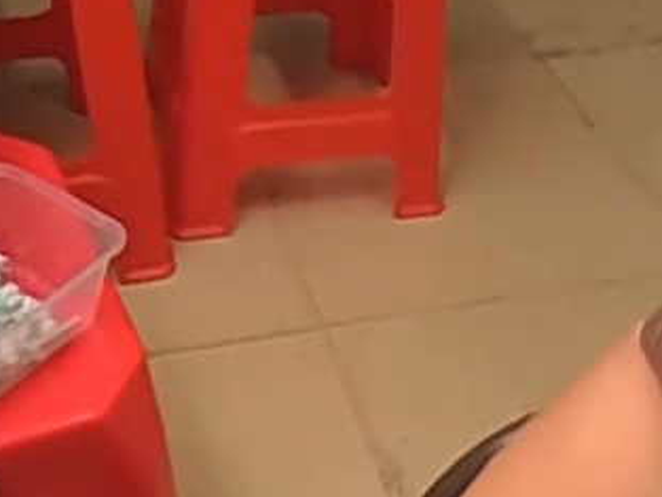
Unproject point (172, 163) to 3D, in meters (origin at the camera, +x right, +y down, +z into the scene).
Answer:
(-0.183, -0.098, 1.403)

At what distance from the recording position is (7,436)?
0.654 metres

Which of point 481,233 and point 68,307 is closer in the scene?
point 68,307

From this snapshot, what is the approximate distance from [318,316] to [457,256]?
0.212m

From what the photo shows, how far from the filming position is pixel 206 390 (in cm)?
125.4

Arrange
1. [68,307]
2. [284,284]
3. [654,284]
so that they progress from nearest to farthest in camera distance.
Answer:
[68,307] < [284,284] < [654,284]

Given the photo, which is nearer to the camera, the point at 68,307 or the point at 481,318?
the point at 68,307

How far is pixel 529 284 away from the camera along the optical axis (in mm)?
1484

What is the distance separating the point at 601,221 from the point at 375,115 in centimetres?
35.8

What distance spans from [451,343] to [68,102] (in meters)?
0.598

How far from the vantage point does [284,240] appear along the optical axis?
1.435m

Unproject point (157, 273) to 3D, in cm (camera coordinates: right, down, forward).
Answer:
(-20.4, 3.0, 143.4)

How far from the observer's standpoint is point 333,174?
57.14 inches

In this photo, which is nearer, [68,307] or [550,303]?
[68,307]

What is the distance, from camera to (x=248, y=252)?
141.0 centimetres

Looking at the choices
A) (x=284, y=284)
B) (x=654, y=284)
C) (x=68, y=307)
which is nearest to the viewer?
(x=68, y=307)

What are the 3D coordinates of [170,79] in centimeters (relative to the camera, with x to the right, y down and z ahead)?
(-18.7, -19.6, 140.5)

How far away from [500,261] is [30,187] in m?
0.852

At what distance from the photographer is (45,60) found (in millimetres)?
1507

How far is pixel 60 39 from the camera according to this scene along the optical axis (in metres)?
1.459

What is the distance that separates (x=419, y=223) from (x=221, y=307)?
29.0 centimetres

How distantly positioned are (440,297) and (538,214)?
0.215 m

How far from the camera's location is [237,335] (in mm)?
1323
